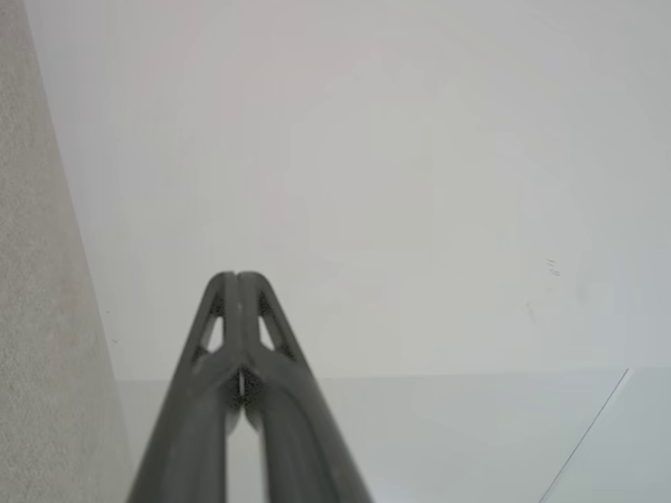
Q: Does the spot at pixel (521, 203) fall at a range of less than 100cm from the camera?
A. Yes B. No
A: A. Yes
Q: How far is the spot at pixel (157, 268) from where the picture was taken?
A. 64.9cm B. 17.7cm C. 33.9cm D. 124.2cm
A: A. 64.9cm
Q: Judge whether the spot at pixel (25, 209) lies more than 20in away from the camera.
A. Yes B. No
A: B. No
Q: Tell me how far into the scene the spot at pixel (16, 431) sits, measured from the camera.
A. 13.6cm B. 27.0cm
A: B. 27.0cm
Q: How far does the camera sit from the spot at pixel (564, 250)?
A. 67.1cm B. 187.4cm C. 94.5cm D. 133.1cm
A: A. 67.1cm
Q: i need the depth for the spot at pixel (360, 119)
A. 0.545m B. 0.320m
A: A. 0.545m
